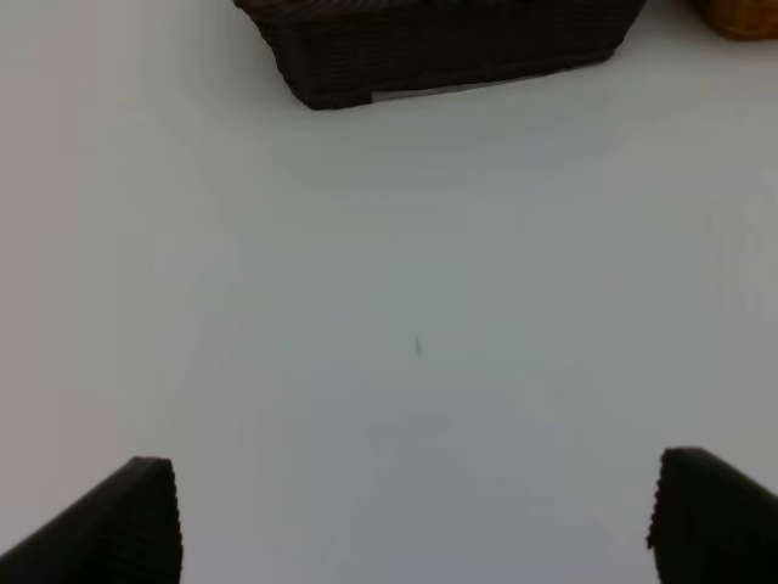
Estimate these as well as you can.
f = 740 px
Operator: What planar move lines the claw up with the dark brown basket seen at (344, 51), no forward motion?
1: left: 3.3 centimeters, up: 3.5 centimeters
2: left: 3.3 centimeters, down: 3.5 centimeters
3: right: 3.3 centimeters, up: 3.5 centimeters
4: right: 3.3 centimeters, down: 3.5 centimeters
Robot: 1
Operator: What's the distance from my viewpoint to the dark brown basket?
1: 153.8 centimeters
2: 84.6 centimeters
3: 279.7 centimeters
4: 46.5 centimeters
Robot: 4
